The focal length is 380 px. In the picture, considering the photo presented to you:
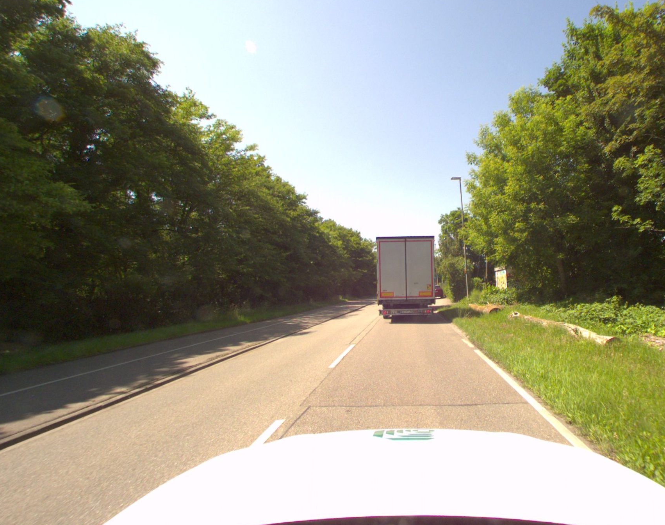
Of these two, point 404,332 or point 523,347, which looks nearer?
point 523,347

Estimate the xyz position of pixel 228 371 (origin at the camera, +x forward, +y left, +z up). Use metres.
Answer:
(8.62, 2.17, -2.35)

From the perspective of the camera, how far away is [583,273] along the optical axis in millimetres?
15965

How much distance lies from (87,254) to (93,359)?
7.57m

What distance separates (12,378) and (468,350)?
401 inches

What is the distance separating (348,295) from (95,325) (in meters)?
51.7

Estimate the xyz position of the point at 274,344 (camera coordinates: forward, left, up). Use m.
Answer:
(12.83, 1.79, -2.69)

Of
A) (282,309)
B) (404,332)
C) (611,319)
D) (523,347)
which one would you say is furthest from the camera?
(282,309)

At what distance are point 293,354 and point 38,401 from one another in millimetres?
4704

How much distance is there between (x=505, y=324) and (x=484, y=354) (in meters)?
3.25

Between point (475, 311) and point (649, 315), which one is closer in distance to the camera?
point (649, 315)

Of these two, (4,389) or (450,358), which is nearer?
(450,358)

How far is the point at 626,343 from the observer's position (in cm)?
640

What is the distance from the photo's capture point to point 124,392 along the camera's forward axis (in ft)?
24.2

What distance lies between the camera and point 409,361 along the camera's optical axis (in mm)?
7426

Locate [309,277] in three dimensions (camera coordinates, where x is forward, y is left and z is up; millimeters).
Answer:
(47271, 2449, -1920)

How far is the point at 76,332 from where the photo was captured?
20.2 metres

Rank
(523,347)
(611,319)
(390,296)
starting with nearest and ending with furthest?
(523,347), (611,319), (390,296)

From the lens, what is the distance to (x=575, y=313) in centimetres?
984

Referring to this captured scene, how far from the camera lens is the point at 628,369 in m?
4.52

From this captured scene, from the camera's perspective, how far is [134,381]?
323 inches

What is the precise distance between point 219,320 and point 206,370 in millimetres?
12717

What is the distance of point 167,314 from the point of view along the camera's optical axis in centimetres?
2315
